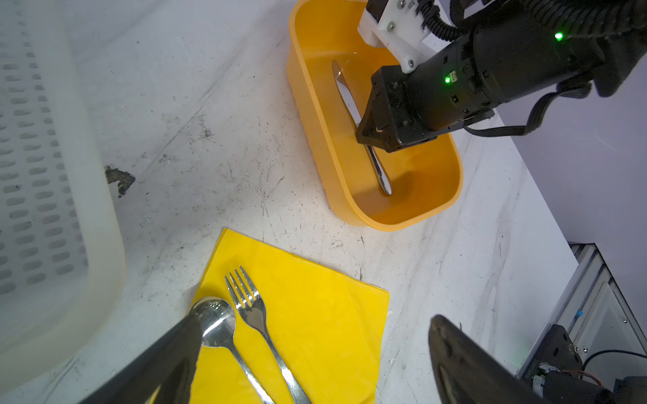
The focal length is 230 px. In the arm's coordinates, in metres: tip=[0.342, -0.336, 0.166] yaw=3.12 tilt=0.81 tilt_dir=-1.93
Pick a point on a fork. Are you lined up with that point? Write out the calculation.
Fork: pixel (250, 306)
Where the gripper would land if it went straight down: (267, 297)
Gap right in the picture ≈ -0.016 m
Gap up in the picture ≈ -0.006 m
Picture right, in the arm's axes = (cos(yaw), sin(yaw)) = (cos(3.12), sin(3.12)) = (-1.000, 0.022)
Picture up, in the arm's axes = (-sin(yaw), cos(yaw)) = (-0.022, -1.000)
Move = gap right × picture right + gap up × picture up = -0.016 × (-1.000, 0.022) + (-0.006) × (-0.022, -1.000) = (0.016, 0.006) m
New position = tip + move = (0.342, -0.336) + (0.016, 0.006) = (0.358, -0.330) m
Distance to move = √(0.016² + 0.006²) = 0.017 m
Lined up (within 0.02 m)? 0.017 < 0.02, so yes
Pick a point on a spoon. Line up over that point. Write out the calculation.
Spoon: pixel (212, 309)
Where the gripper would land if it went straight down: (267, 297)
Gap right in the picture ≈ -0.047 m
Gap up in the picture ≈ -0.005 m
Picture right, in the arm's axes = (cos(yaw), sin(yaw)) = (cos(3.12), sin(3.12)) = (-1.000, 0.022)
Picture up, in the arm's axes = (-sin(yaw), cos(yaw)) = (-0.022, -1.000)
Move = gap right × picture right + gap up × picture up = -0.047 × (-1.000, 0.022) + (-0.005) × (-0.022, -1.000) = (0.047, 0.004) m
New position = tip + move = (0.342, -0.336) + (0.047, 0.004) = (0.389, -0.332) m
Distance to move = √(0.047² + 0.004²) = 0.047 m
Lined up to begin with (within 0.02 m)? 0.047 ≥ 0.02, so no
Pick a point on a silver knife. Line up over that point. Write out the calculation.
Silver knife: pixel (342, 86)
Where the gripper would land if it went straight down: (267, 297)
Gap right in the picture ≈ 0.083 m
Gap up in the picture ≈ 0.245 m
Picture right, in the arm's axes = (cos(yaw), sin(yaw)) = (cos(3.12), sin(3.12)) = (-1.000, 0.022)
Picture up, in the arm's axes = (-sin(yaw), cos(yaw)) = (-0.022, -1.000)
Move = gap right × picture right + gap up × picture up = 0.083 × (-1.000, 0.022) + 0.245 × (-0.022, -1.000) = (-0.088, -0.243) m
New position = tip + move = (0.342, -0.336) + (-0.088, -0.243) = (0.254, -0.579) m
Distance to move = √((-0.088)² + (-0.243)²) = 0.258 m
Lined up to begin with (within 0.02 m)? 0.258 ≥ 0.02, so no
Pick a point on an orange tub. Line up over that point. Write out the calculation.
Orange tub: pixel (423, 169)
Where the gripper would land if it went straight down: (267, 297)
Gap right in the picture ≈ 0.196 m
Gap up in the picture ≈ 0.146 m
Picture right, in the arm's axes = (cos(yaw), sin(yaw)) = (cos(3.12), sin(3.12)) = (-1.000, 0.022)
Picture up, in the arm's axes = (-sin(yaw), cos(yaw)) = (-0.022, -1.000)
Move = gap right × picture right + gap up × picture up = 0.196 × (-1.000, 0.022) + 0.146 × (-0.022, -1.000) = (-0.199, -0.142) m
New position = tip + move = (0.342, -0.336) + (-0.199, -0.142) = (0.143, -0.478) m
Distance to move = √((-0.199)² + (-0.142)²) = 0.244 m
Lined up to begin with (within 0.02 m)? 0.244 ≥ 0.02, so no
